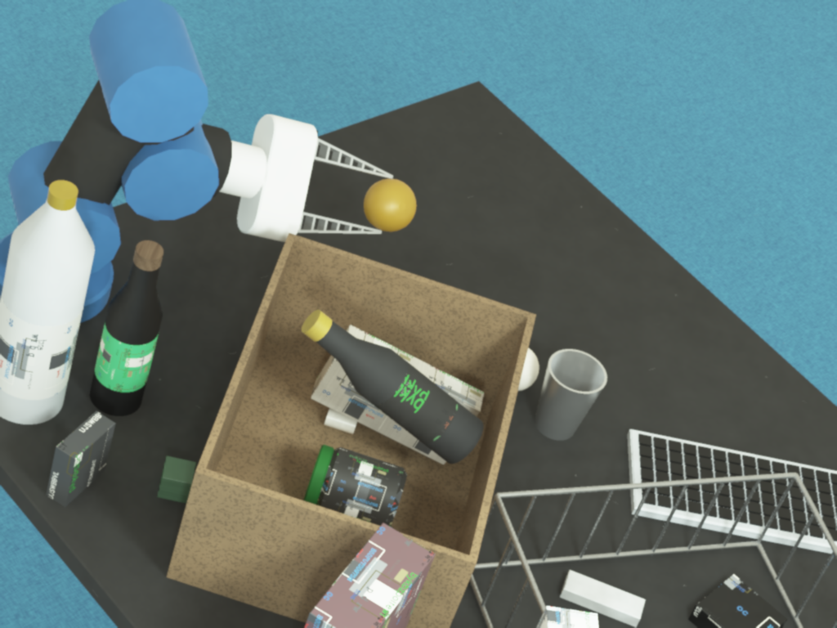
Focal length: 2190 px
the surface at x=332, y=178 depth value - 2.88m.
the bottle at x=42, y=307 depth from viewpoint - 2.32m.
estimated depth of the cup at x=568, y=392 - 2.57m.
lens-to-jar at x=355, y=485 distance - 2.40m.
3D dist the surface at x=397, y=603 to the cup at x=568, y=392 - 0.53m.
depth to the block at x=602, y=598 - 2.45m.
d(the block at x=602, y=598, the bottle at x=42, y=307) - 0.70m.
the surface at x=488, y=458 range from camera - 2.41m.
